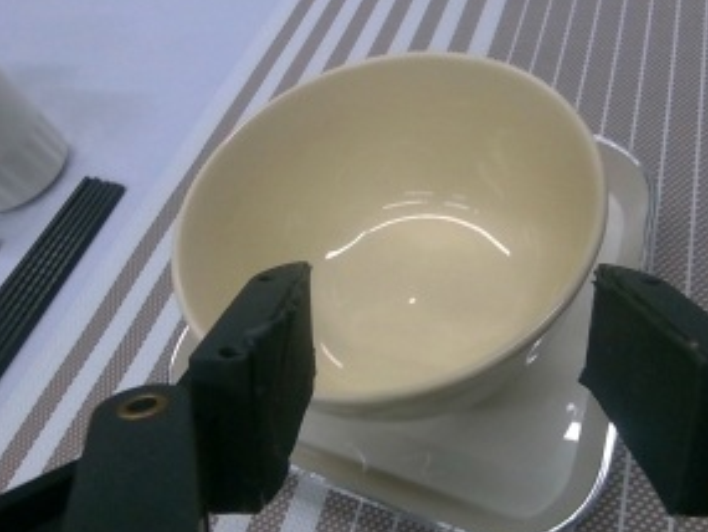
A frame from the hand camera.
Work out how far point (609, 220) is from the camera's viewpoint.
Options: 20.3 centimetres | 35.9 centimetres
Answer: 20.3 centimetres
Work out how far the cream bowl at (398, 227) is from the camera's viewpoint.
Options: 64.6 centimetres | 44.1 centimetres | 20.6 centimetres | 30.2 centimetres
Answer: 20.6 centimetres
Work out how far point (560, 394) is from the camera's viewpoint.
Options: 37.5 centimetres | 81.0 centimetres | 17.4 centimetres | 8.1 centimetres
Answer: 17.4 centimetres
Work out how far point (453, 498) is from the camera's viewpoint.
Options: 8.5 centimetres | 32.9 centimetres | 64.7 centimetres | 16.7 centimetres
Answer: 16.7 centimetres
